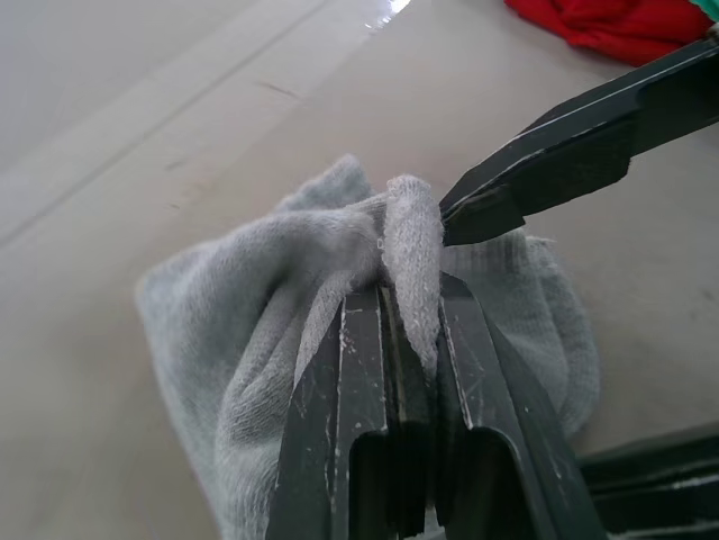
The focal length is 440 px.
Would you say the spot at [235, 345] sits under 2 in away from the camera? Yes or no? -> no
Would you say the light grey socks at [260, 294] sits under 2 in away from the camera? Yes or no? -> no
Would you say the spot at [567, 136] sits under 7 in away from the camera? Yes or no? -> yes
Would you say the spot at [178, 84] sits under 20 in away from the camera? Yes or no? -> yes
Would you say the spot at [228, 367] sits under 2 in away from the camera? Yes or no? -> no
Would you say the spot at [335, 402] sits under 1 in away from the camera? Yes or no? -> no
